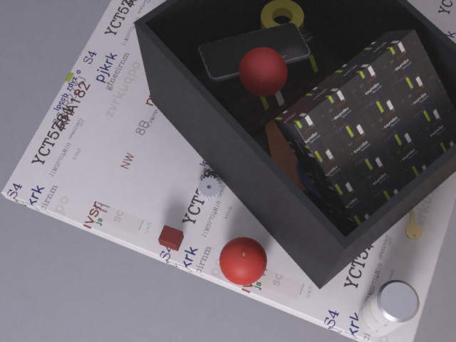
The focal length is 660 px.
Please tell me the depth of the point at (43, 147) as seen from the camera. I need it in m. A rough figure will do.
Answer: 1.03
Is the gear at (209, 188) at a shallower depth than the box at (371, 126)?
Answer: nope
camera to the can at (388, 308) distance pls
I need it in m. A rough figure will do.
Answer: 0.81
